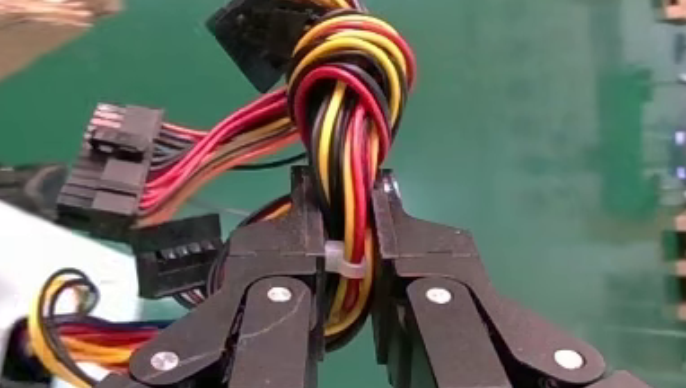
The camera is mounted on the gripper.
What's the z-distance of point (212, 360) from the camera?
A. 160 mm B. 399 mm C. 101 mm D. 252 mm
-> C
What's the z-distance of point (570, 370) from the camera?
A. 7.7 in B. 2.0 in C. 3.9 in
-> C
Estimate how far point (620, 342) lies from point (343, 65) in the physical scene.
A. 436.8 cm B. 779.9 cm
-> A
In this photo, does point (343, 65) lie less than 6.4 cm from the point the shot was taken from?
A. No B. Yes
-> A
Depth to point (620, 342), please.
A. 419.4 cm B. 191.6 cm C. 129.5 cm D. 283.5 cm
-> A
